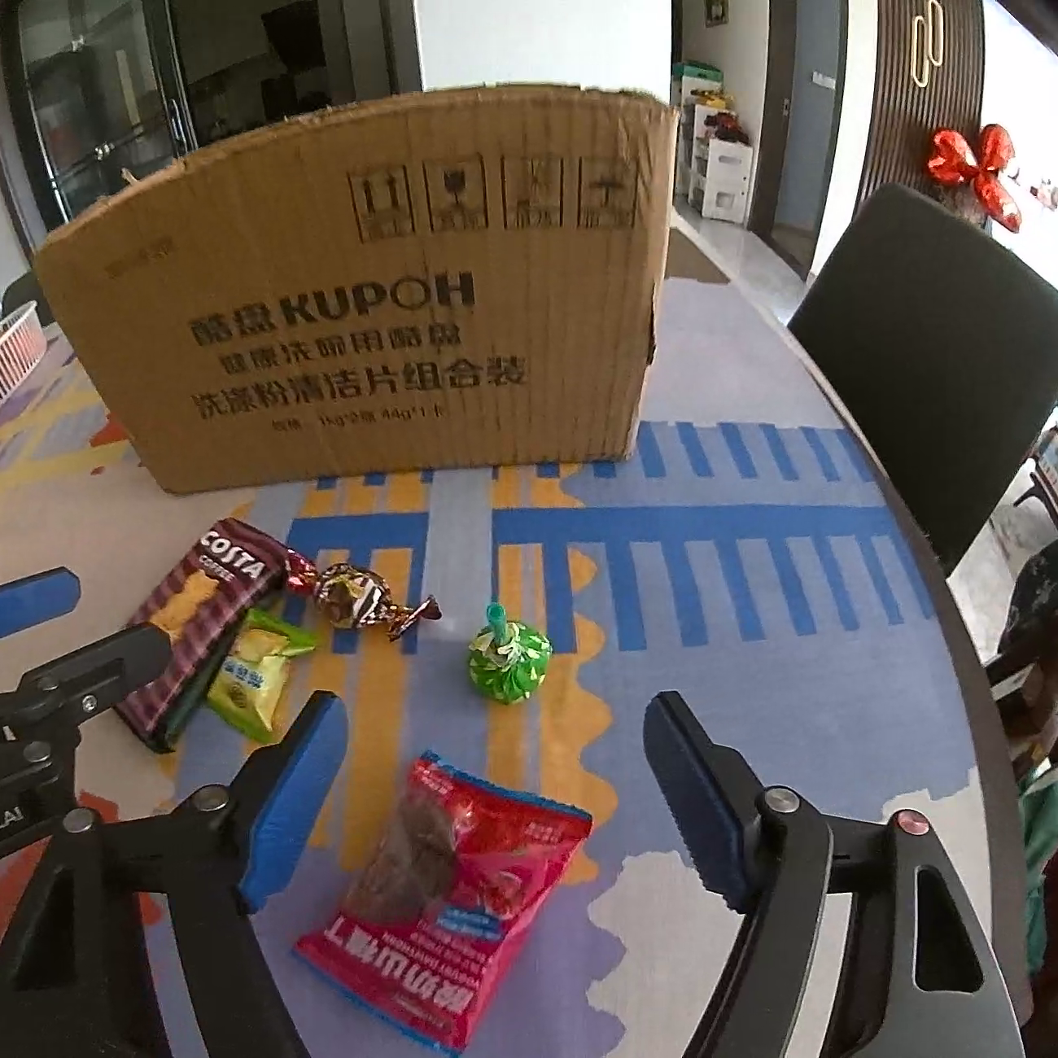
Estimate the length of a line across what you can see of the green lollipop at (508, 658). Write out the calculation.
Actual size ≈ 2.4 cm
Edges: (472, 640), (544, 676)
Apparent size = √((544 - 472)² + (676 - 640)²) = 80 px
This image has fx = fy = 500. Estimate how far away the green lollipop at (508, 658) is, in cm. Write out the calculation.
Depth = focal length × actual size / apparent size = 500 × 2.4 / 80 = 15.0 cm
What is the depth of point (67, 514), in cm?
22.6
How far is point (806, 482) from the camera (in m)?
0.202
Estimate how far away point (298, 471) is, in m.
0.211
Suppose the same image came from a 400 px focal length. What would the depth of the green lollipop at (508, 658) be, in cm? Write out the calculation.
Depth = focal length × actual size / apparent size = 400 × 2.4 / 80 = 12.0 cm
